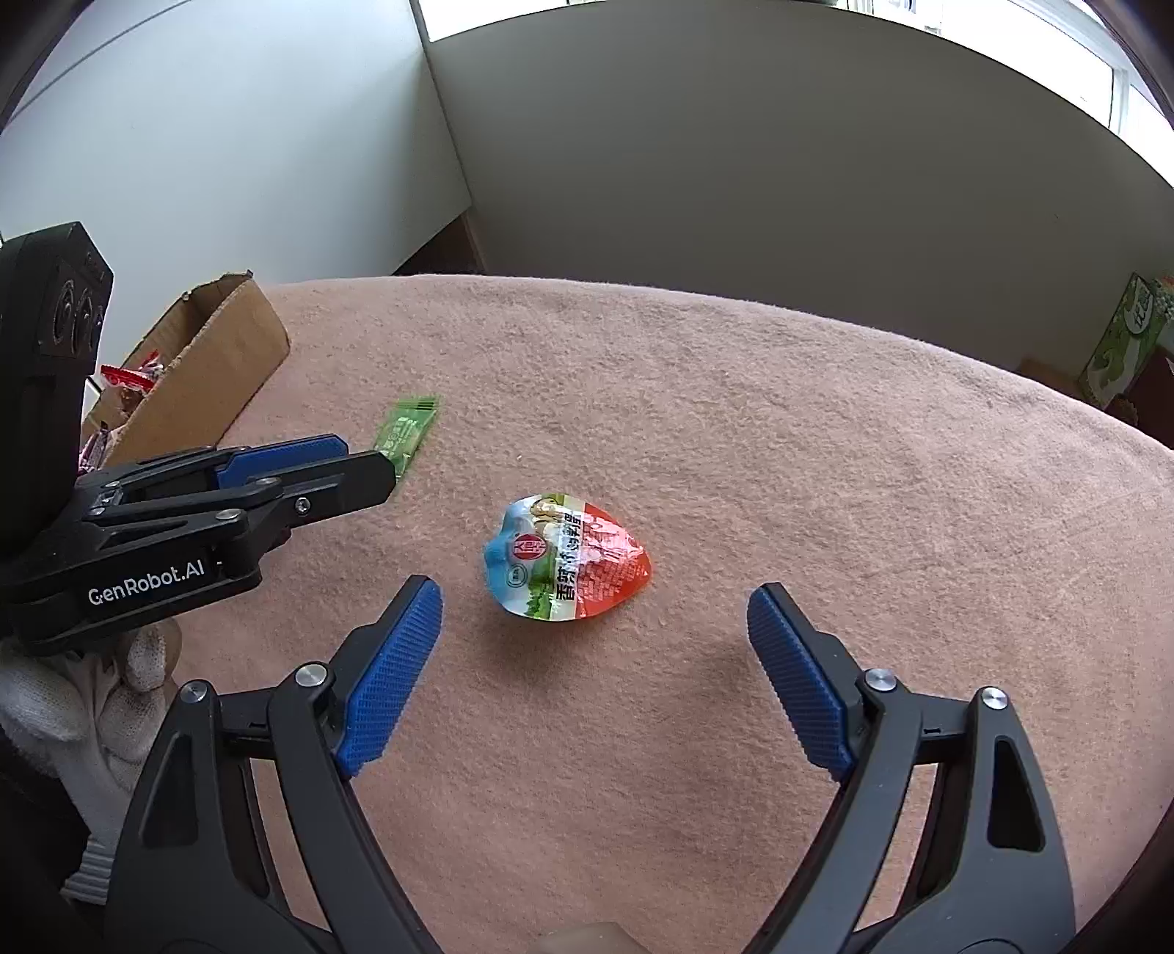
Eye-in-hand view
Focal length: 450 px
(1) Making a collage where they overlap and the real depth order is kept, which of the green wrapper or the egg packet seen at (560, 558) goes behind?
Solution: the green wrapper
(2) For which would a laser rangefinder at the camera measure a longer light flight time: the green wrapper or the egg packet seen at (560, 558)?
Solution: the green wrapper
